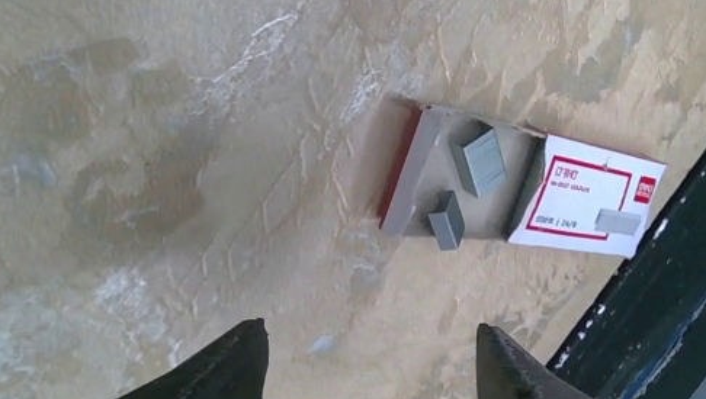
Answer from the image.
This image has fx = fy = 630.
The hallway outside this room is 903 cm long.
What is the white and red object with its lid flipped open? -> It is a small cardboard box that looks like a staples box.
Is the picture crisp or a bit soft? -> It is a bit soft, and the small print is hard to read.
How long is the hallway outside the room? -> 903 cm
What's the distance between the point at (x=41, y=41) and the surface at (x=294, y=314)? -> 9.9 cm
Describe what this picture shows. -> A small open box with grey blocks of staples in and on it lies on a worn, tan surface, with two dark gripper fingers at the bottom edge.
